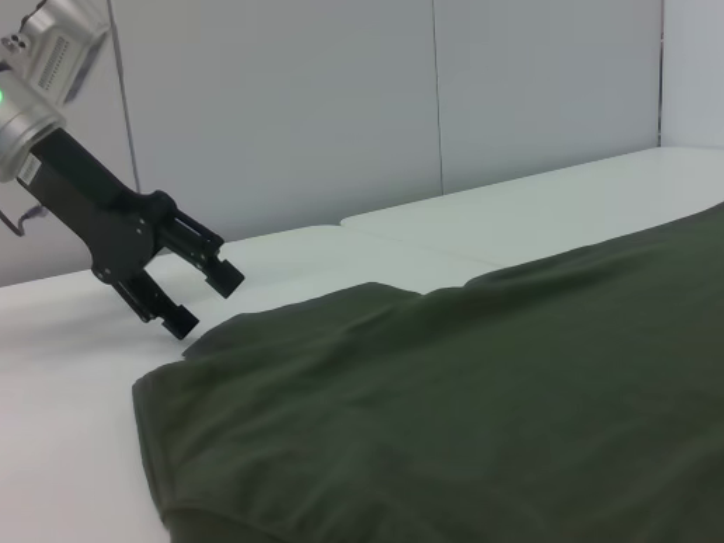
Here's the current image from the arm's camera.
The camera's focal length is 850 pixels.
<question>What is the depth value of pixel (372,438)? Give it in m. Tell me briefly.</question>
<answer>0.422 meters or so.</answer>
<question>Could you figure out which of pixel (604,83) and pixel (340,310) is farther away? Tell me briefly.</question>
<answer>Pixel (604,83) sits farther back.</answer>
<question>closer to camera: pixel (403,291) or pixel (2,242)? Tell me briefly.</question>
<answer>Pixel (403,291) is closest.</answer>
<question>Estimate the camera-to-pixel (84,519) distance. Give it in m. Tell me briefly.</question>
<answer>Looks like 0.386 meters.</answer>
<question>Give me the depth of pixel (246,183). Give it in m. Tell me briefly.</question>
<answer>The depth is 0.924 meters.</answer>
